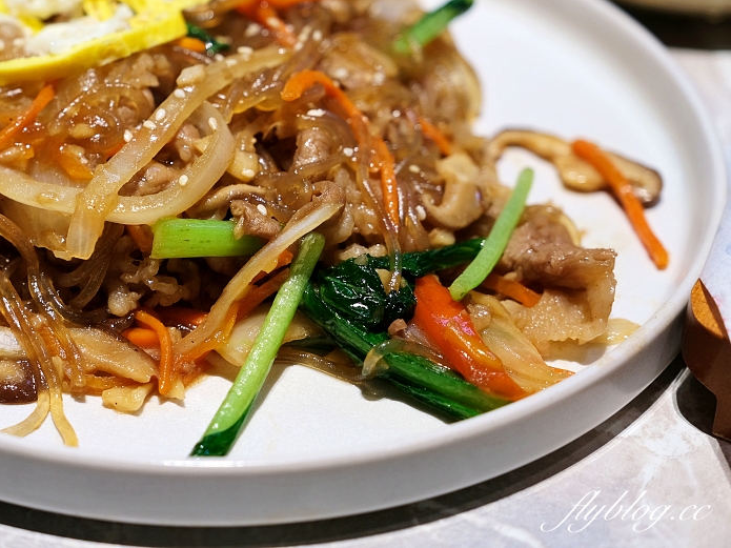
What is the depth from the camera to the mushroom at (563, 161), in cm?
43.6
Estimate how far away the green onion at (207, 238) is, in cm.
38.6
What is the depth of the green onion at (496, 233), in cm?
39.3
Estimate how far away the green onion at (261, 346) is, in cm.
37.1
